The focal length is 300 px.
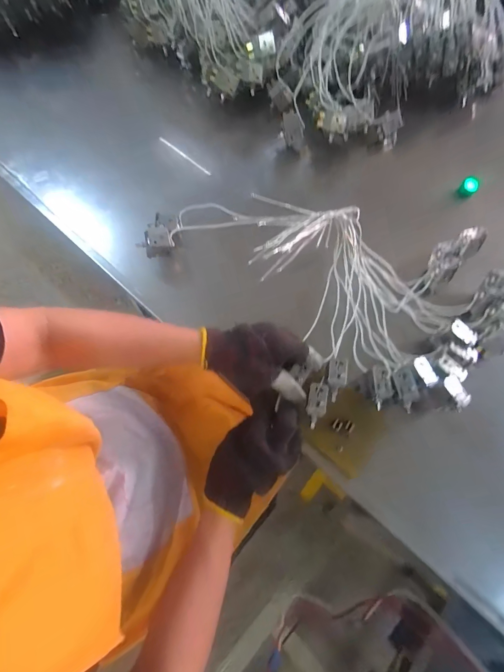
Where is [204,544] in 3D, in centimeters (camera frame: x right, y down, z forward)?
(-5.3, 23.3, 34.0)

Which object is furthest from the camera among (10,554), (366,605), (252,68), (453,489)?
(252,68)

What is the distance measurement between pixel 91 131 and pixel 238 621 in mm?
1555

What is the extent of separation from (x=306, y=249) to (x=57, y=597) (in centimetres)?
56.0

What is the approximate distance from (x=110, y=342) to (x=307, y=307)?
1.218 feet

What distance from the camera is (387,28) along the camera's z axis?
1.924 ft

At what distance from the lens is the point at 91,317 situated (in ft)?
1.085

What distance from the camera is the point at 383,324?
0.489 meters

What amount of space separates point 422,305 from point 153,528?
0.511 meters

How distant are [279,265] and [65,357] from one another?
294 mm

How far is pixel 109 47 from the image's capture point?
2.554 feet

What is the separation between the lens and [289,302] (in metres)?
0.591

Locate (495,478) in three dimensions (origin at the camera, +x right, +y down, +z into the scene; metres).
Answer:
(0.455, 0.266, 0.568)

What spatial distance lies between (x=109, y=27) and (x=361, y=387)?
1.051m

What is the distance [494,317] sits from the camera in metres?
0.477

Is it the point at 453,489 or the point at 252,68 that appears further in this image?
the point at 252,68

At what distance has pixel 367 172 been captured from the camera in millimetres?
857

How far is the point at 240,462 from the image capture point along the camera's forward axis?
35.0 centimetres

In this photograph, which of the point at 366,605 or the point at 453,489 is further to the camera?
the point at 453,489

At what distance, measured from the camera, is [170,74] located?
0.759 metres

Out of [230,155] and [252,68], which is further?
[230,155]

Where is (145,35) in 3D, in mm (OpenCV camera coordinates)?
(-251, -705, 713)

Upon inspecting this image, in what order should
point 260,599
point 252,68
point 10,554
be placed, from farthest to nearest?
point 260,599 → point 252,68 → point 10,554
